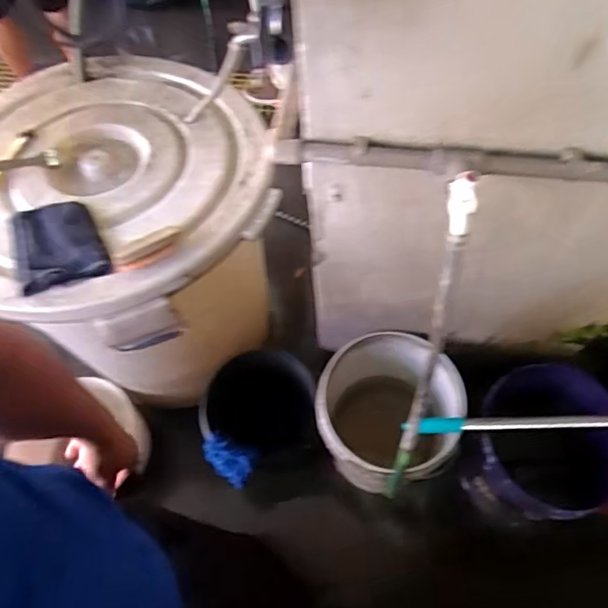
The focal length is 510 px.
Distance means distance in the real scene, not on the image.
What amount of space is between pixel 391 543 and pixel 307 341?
598 millimetres

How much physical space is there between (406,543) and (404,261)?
0.81 metres

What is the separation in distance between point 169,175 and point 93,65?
0.34 meters

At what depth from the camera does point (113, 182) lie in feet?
3.10

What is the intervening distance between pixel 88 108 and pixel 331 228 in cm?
55.2

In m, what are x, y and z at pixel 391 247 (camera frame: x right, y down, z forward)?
(0.159, -0.104, 0.897)

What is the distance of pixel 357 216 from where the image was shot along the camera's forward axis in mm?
840

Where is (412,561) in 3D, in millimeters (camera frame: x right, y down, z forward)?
(270, 613, 1289)

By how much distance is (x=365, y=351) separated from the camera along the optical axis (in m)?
1.21

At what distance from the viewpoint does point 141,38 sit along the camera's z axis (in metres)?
2.33

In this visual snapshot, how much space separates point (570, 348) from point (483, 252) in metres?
0.46

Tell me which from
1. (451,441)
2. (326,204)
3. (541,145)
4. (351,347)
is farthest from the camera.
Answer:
(351,347)

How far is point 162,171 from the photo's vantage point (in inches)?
37.00

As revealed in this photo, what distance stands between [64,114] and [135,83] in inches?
5.83

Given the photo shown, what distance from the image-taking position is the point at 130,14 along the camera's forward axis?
7.451 ft

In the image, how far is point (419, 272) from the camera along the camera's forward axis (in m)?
0.94

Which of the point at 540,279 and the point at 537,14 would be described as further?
the point at 540,279

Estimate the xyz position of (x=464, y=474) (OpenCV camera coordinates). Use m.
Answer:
(0.429, 0.440, 1.371)

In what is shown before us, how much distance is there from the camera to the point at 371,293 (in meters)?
1.03

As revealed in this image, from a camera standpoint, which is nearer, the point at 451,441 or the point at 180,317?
the point at 180,317

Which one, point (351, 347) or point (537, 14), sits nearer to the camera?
point (537, 14)

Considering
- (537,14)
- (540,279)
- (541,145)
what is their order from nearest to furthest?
(537,14) < (541,145) < (540,279)

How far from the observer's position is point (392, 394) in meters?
1.43
